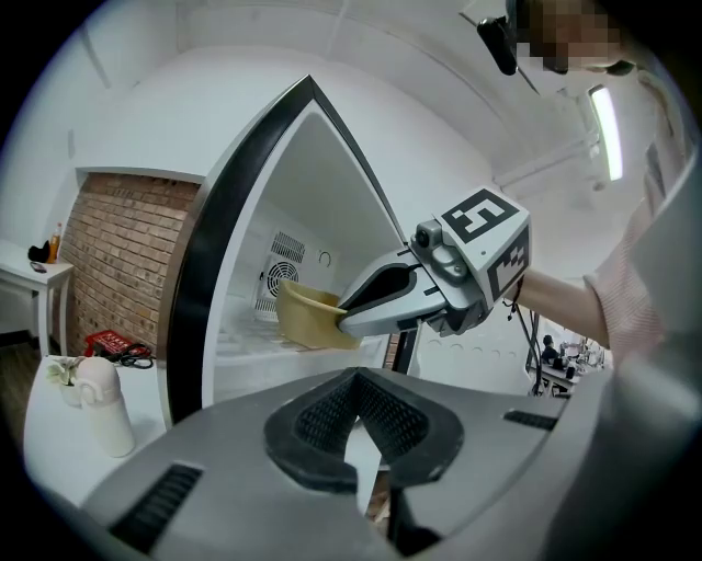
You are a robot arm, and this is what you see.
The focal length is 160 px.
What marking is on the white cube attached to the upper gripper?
Black-and-white square marker patterns
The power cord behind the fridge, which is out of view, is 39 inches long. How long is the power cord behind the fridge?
The power cord behind the fridge is 39 inches long.
Find the distance between pixel (461, 147) and the container at (303, 319).
82.2 in.
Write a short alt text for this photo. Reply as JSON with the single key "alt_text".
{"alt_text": "A hand-held gripper holds a yellow container inside an open fridge, with another gripper in the foreground."}
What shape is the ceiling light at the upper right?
A long, narrow strip
